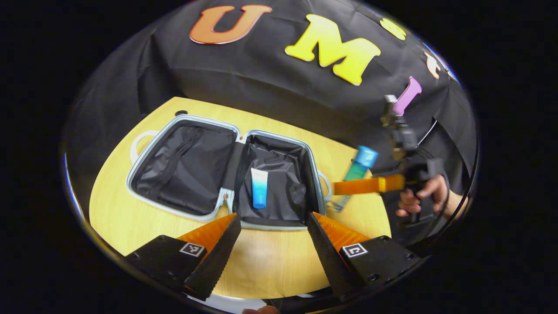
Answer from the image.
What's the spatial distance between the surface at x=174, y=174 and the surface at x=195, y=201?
Somewhere around 88 millimetres.

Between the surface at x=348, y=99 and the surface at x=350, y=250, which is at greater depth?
The surface at x=348, y=99, I'd say.

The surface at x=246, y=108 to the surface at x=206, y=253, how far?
Straight line: 602 millimetres.

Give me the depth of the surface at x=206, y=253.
62 millimetres, roughly.

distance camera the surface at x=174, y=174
234 millimetres.

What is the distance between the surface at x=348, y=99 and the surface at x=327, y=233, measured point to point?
Close to 611 millimetres.

